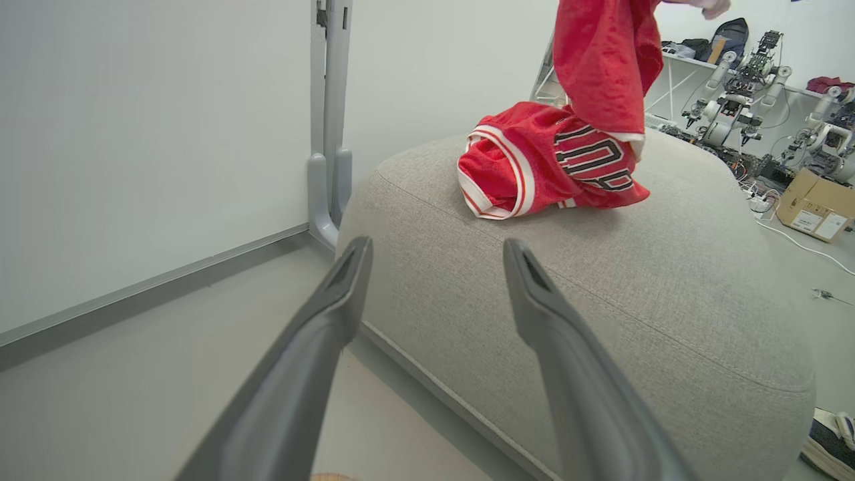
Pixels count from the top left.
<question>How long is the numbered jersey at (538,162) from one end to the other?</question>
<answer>~17.3 centimeters.</answer>
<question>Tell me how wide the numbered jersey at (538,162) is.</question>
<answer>~10.6 centimeters.</answer>
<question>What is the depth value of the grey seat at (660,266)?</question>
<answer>~32.8 centimeters.</answer>
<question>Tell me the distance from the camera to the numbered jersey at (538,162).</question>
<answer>~34.3 centimeters.</answer>
